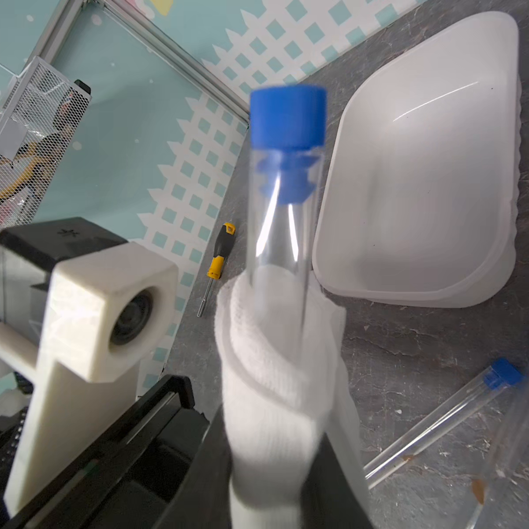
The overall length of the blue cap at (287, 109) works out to 1.5 centimetres.
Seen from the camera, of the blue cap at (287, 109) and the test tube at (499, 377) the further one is the test tube.
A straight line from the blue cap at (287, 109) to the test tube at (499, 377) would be 23.9 centimetres long.
